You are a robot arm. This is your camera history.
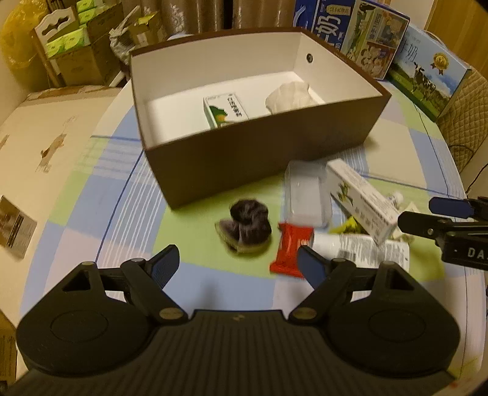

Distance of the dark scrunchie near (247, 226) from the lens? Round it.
24 centimeters
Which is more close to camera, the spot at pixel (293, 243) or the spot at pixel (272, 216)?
the spot at pixel (293, 243)
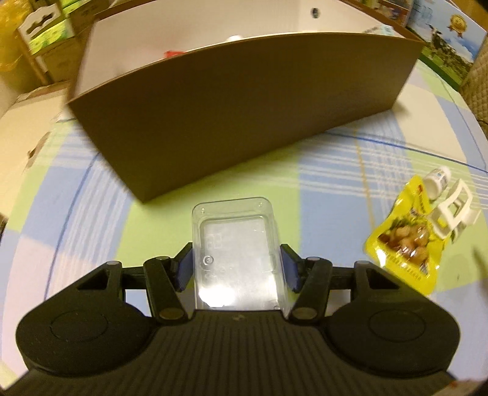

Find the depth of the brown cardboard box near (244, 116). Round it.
16 centimeters
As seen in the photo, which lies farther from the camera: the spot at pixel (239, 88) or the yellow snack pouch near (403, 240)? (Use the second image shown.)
the yellow snack pouch near (403, 240)
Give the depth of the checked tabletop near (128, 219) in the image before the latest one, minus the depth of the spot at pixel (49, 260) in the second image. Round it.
11 centimeters
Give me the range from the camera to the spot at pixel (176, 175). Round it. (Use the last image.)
18 centimeters
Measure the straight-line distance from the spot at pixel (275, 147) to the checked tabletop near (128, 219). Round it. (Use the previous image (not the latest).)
21 centimeters
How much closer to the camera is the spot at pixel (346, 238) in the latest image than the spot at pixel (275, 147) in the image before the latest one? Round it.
8 centimeters
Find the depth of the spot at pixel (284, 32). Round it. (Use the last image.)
34 centimeters
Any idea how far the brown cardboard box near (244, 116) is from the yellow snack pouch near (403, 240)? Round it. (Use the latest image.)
17 centimeters
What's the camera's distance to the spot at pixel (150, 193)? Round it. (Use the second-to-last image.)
29 centimeters
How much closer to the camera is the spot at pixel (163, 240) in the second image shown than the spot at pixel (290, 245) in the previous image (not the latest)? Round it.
7 centimeters
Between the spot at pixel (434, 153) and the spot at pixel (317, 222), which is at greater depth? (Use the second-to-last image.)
the spot at pixel (434, 153)
